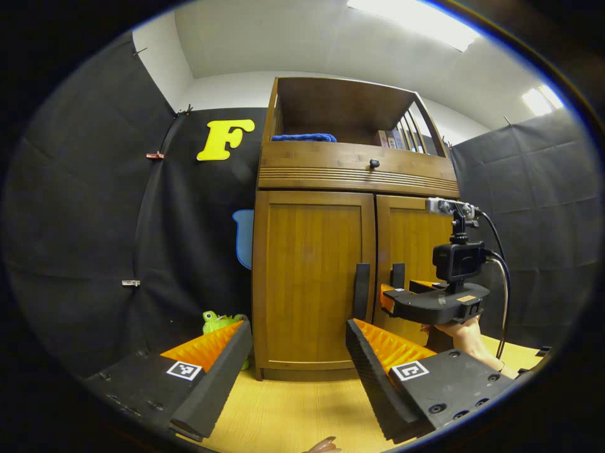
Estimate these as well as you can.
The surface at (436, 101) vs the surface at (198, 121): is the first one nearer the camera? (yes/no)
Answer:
no
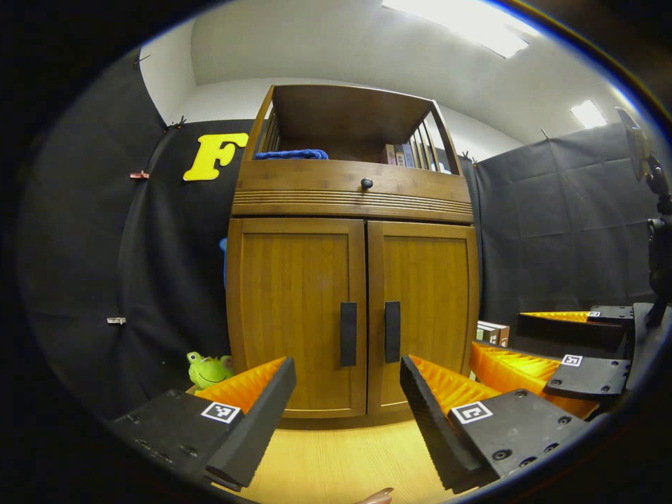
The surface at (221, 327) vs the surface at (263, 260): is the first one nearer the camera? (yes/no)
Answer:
no
